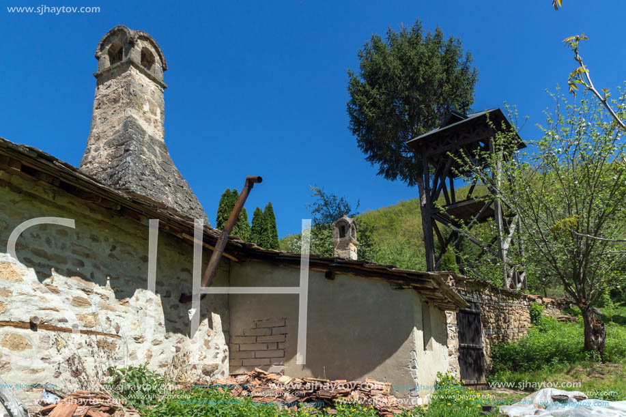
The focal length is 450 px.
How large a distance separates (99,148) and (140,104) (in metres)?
1.22

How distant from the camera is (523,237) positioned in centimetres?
1044

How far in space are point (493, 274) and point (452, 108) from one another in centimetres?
907

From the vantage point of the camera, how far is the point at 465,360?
9.56m

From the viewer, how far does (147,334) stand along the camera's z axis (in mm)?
5781

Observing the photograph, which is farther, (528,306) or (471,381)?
(528,306)

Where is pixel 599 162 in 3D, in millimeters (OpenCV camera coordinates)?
(6018, -962, 9570)

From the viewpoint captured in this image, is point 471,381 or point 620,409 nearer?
point 620,409

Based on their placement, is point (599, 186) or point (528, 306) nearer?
point (599, 186)

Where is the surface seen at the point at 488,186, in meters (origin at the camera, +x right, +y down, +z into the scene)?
(4.43, -0.55, 11.48)

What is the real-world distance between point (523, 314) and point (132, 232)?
11.3 meters

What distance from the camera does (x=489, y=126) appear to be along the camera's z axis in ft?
46.1

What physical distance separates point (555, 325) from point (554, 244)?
4.72 metres

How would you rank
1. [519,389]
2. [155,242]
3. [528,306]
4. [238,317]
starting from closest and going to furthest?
[155,242], [238,317], [519,389], [528,306]

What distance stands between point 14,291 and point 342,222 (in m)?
6.92

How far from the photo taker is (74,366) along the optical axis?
4.85 meters

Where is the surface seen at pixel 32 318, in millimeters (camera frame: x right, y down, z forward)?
(-2780, 1089, 4508)

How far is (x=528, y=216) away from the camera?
10.3 metres

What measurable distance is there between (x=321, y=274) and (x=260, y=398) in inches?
82.0

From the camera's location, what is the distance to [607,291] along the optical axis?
10.7 meters

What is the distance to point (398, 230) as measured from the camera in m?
37.9

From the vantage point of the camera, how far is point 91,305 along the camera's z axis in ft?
16.9

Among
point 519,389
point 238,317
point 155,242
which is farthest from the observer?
point 519,389
